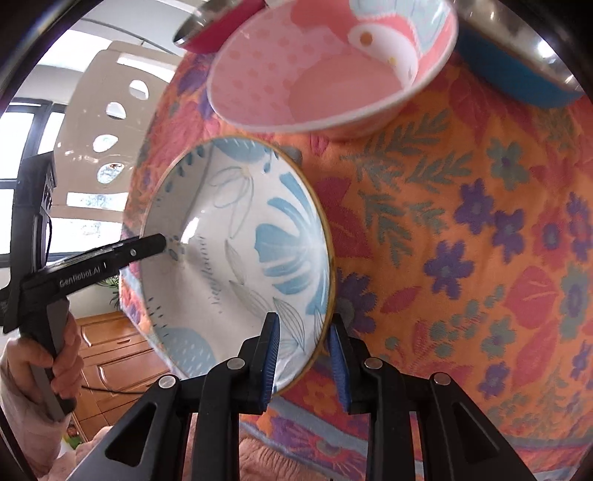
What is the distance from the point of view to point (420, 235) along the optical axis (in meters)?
0.110

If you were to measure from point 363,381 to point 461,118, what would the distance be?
151mm

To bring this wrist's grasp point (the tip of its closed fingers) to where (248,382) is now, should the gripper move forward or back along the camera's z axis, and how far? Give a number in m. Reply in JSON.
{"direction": "back", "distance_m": 0.060}

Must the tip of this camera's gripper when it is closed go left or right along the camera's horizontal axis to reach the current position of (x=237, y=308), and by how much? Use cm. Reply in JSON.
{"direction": "left", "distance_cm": 4.8}

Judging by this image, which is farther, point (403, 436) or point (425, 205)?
point (425, 205)

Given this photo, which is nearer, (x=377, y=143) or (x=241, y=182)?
(x=377, y=143)

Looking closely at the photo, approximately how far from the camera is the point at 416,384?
6.5cm

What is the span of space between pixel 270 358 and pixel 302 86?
0.595ft

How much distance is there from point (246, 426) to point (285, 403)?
6.9 centimetres

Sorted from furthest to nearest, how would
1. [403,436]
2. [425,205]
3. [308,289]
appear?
[308,289]
[425,205]
[403,436]

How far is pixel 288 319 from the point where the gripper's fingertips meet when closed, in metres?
0.016

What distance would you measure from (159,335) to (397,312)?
0.683 feet

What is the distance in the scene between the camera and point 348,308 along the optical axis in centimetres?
13.3

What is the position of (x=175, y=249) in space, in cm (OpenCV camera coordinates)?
(-11.7, -1.0, 19.7)

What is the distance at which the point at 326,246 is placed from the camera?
0.104 m

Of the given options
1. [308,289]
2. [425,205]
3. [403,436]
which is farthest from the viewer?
[308,289]

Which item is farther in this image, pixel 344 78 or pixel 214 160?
pixel 214 160

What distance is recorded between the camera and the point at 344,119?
73mm

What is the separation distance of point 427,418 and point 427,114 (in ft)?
0.514

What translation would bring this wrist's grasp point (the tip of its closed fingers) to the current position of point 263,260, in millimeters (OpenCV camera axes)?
(-24, -36, 25)

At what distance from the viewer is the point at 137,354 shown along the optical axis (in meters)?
0.942

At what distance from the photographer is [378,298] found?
0.125 metres

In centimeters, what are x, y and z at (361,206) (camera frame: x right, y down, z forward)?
(3.8, -3.1, 12.7)

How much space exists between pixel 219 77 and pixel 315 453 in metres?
0.292

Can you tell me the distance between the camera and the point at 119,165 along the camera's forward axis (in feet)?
0.977

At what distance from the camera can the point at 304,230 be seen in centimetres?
13.4

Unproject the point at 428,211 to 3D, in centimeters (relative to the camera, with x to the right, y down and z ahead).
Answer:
(7.1, -2.7, 10.8)
